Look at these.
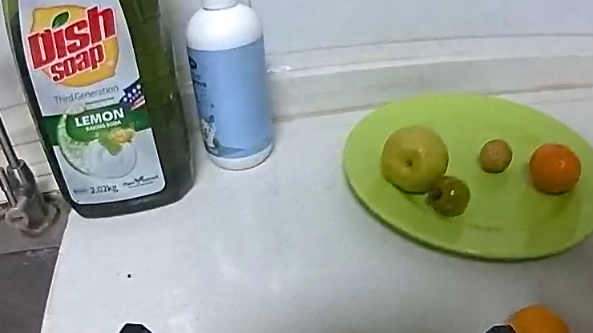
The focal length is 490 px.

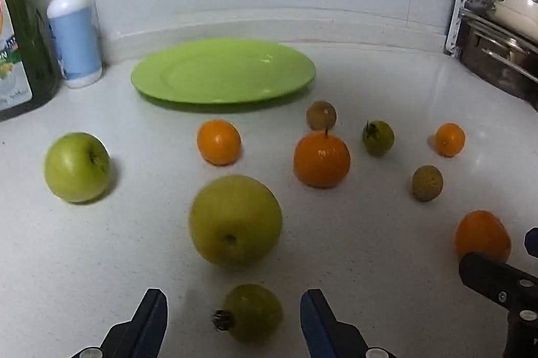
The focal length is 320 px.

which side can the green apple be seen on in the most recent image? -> left
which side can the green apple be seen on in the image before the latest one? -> right
